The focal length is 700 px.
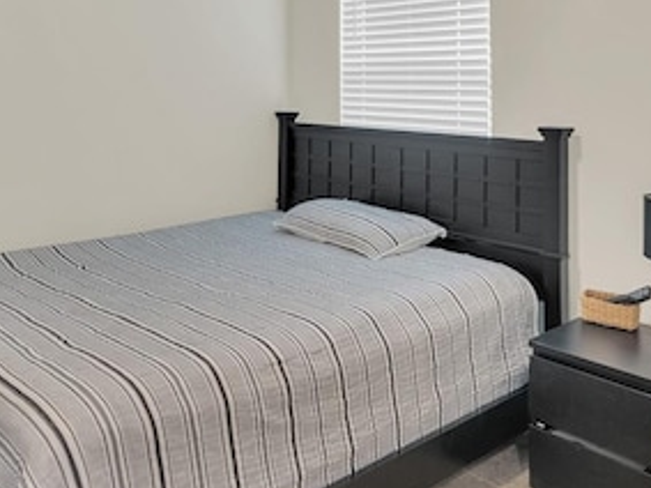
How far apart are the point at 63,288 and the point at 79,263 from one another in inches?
13.9

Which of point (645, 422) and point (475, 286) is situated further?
point (475, 286)

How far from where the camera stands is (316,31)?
3.91 m

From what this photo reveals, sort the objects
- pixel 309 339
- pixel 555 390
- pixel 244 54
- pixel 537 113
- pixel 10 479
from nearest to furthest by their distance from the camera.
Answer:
pixel 10 479
pixel 309 339
pixel 555 390
pixel 537 113
pixel 244 54

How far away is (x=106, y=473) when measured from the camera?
1.62 m

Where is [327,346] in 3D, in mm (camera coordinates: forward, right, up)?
(2178, -5, -298)

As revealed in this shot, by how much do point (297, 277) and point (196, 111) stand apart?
4.53 feet

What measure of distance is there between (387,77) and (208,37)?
0.98 metres

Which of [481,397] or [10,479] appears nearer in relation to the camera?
[10,479]

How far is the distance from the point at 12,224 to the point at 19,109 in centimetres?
52

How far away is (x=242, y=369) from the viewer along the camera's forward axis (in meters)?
1.95

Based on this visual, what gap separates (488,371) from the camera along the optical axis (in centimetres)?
274

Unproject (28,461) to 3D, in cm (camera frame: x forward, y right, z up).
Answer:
(154, -65, -47)

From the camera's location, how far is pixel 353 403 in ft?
7.27

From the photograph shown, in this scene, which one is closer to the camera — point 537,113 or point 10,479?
point 10,479

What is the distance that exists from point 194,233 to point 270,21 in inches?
55.3

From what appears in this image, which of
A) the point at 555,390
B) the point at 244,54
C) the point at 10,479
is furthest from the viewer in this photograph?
the point at 244,54

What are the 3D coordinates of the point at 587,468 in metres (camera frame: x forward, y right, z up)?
(2.51, 0.83, -0.71)

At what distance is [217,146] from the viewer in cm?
380

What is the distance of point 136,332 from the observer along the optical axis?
6.81 ft

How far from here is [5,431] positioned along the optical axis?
161cm

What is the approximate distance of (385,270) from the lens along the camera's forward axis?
9.43ft

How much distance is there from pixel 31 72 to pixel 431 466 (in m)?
2.27
